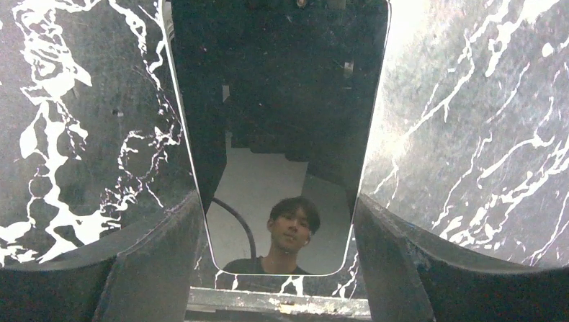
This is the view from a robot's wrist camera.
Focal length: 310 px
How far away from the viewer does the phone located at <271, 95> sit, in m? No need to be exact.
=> From where the picture was taken, the phone located at <271, 95> is about 0.11 m away.
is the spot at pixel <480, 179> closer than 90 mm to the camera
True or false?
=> False
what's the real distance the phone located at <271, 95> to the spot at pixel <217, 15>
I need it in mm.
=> The 3D distance between the phone located at <271, 95> and the spot at pixel <217, 15> comes to 32 mm.
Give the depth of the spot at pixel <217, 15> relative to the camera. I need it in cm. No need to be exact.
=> The distance from the camera to the spot at pixel <217, 15> is 10 cm.
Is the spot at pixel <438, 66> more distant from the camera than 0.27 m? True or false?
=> False
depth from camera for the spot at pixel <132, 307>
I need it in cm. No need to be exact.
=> The spot at pixel <132, 307> appears at a camera distance of 8 cm.
